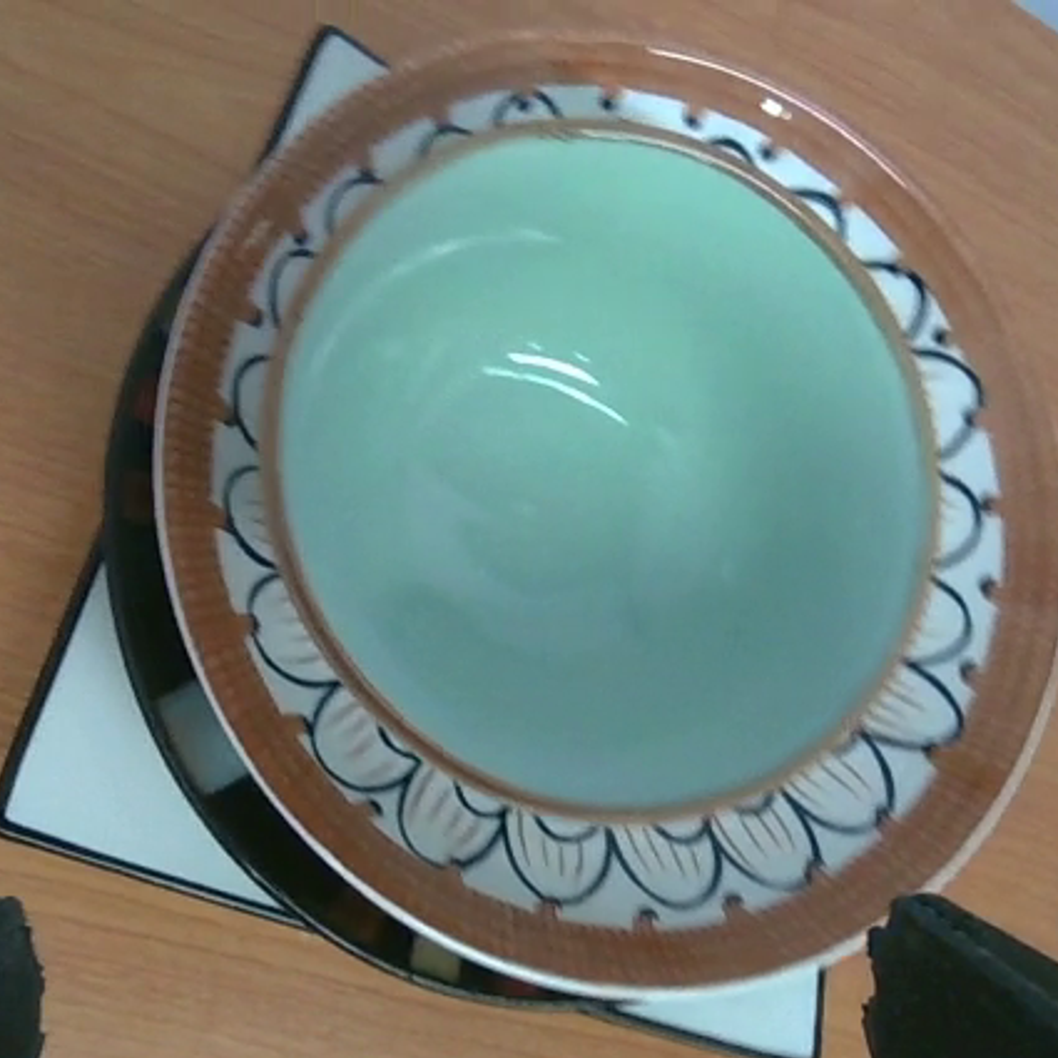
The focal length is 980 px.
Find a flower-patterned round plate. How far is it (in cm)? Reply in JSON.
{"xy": [760, 882], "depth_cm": 21.1}
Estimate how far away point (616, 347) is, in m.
0.20
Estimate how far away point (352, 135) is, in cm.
19.7
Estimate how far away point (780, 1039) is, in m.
0.25
